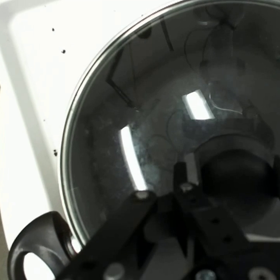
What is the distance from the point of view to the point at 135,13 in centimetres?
31.1

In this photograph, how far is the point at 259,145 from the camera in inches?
6.45

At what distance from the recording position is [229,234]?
0.09 m

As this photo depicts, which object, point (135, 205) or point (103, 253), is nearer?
point (103, 253)

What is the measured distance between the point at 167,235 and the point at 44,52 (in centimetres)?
28.0

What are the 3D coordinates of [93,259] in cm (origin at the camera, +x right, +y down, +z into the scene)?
(-1.3, 3.6, 8.8)

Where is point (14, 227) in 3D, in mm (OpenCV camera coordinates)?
(-148, 104, 368)

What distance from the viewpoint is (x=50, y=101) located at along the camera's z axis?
1.116 ft

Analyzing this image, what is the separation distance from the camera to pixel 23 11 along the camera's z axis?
332 mm

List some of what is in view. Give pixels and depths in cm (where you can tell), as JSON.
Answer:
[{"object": "pot handle", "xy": [39, 234], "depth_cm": 24.4}, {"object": "black knob", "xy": [238, 174], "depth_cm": 15.2}, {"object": "lid", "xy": [167, 86]}]

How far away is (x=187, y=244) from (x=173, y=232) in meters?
0.01

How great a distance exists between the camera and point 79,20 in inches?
12.76

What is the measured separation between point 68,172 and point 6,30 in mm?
201

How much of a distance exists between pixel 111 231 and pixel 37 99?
0.904 feet

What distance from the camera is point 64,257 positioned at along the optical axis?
0.24 meters

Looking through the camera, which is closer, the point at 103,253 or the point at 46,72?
the point at 103,253

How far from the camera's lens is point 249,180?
151mm

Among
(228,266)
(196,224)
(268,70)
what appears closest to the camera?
(228,266)
